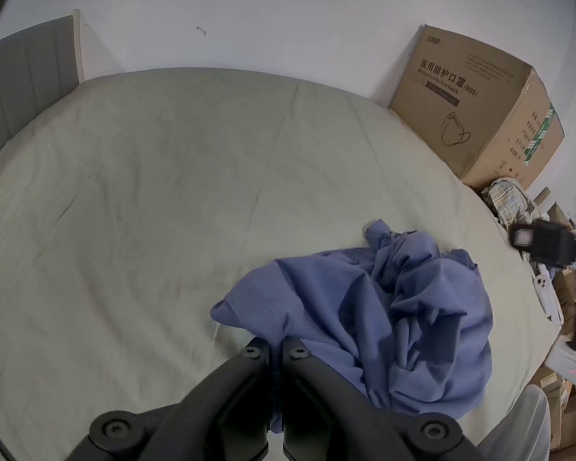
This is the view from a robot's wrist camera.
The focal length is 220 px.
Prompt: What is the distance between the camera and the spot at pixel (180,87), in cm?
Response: 52

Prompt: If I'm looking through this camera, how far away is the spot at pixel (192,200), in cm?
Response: 26

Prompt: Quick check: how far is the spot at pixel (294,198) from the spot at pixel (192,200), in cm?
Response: 14

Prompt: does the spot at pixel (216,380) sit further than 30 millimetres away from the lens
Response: Yep.

